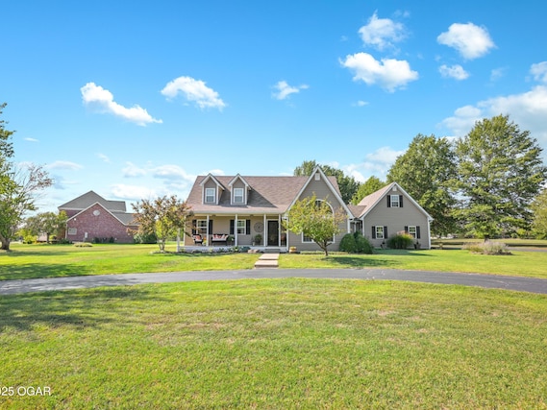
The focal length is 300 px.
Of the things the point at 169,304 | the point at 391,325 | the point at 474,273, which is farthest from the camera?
the point at 474,273

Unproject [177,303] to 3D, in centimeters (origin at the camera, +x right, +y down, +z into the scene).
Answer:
(-250, 260, 801)

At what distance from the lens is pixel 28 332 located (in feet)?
19.5

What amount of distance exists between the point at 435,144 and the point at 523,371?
46.0 m

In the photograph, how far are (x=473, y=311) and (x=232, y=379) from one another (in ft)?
21.0

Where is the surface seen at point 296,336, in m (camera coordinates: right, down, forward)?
(0.44, 2.47, 5.63)

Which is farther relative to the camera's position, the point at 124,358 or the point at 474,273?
the point at 474,273

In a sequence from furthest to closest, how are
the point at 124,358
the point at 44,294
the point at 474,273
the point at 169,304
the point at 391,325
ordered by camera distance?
1. the point at 474,273
2. the point at 44,294
3. the point at 169,304
4. the point at 391,325
5. the point at 124,358

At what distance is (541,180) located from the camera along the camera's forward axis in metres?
36.7

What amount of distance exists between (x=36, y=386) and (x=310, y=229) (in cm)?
1503

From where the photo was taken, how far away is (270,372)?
433cm

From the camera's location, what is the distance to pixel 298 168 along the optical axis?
61181mm

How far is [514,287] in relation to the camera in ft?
33.3

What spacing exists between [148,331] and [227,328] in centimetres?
150

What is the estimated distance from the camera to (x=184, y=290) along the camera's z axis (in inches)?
384

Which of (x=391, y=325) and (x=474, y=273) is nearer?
(x=391, y=325)

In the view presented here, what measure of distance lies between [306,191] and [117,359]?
21417 mm

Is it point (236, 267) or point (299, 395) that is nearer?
point (299, 395)

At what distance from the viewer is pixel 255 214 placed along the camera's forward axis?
84.9ft

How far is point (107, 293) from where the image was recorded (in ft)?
30.9

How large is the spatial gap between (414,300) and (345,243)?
48.3 ft

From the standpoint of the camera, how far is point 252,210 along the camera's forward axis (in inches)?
1002

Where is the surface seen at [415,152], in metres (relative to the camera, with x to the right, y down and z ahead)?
(21.54, -7.96, 44.72)
